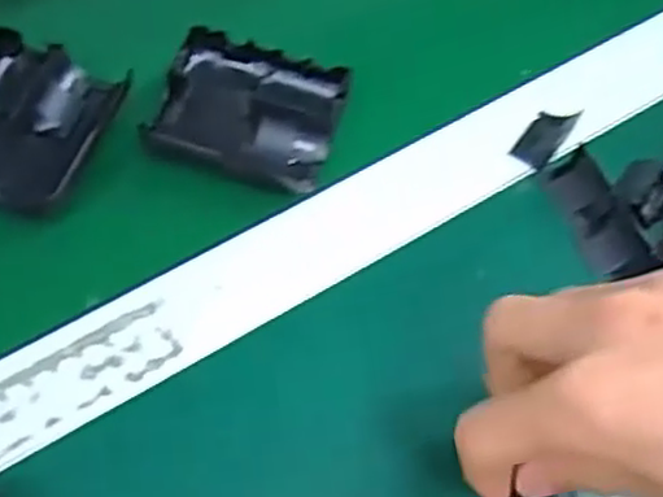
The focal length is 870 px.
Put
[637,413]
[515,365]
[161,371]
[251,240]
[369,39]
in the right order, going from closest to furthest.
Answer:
[637,413], [515,365], [161,371], [251,240], [369,39]

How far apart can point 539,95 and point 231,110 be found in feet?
0.490

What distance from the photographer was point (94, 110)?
39.0 centimetres

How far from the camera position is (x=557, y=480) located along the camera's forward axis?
0.968 feet

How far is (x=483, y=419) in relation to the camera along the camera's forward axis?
26.5 cm

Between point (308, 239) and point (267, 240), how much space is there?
0.017 metres

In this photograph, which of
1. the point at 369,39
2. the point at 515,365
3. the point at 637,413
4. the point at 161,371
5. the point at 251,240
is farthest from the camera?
the point at 369,39

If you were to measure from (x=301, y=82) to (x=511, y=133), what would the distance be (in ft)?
0.331

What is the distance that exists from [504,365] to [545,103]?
17.6 cm

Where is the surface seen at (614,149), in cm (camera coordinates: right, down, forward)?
(12.9, -4.5, 41.7)

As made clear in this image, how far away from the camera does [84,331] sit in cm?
34.2

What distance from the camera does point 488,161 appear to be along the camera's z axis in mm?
406

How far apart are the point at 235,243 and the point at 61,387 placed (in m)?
0.096

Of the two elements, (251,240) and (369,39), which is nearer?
(251,240)

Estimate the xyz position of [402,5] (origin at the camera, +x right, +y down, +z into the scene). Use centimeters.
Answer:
(4.5, -15.5, 57.2)

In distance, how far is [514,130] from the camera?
0.417 meters

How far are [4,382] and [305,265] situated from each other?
0.431ft

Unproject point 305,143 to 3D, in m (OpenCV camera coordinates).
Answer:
(-0.012, -0.047, 0.393)

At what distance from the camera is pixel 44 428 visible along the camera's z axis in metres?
0.316

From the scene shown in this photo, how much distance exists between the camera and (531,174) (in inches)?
15.74

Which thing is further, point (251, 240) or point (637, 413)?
point (251, 240)

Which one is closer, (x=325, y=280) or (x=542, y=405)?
(x=542, y=405)

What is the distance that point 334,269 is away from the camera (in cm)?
36.7
